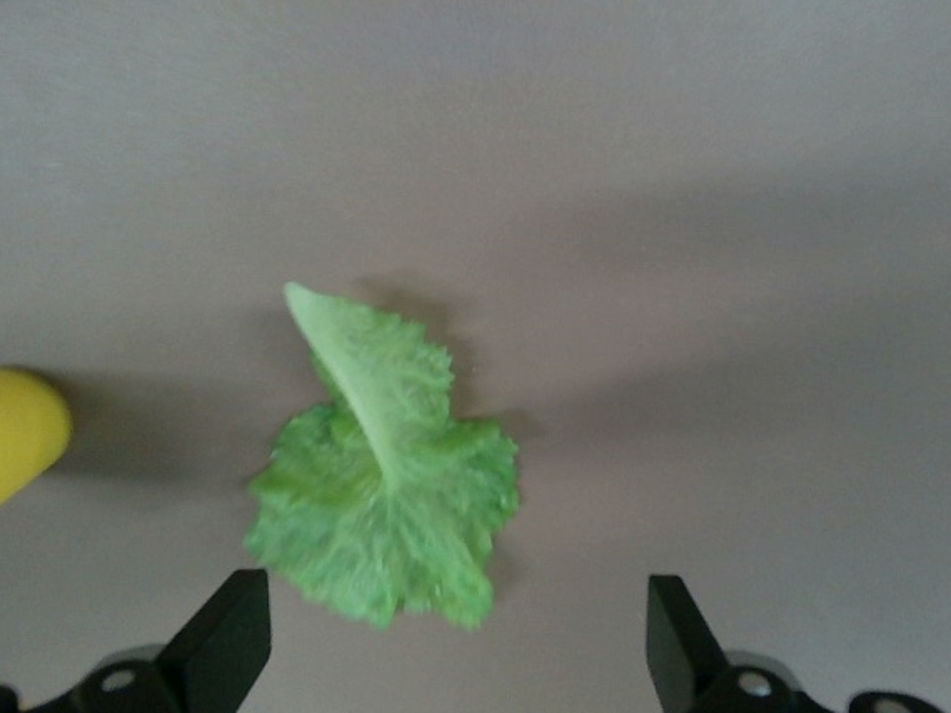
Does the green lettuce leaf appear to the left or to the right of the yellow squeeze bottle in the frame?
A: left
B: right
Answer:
B
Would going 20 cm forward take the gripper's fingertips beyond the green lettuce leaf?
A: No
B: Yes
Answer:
B
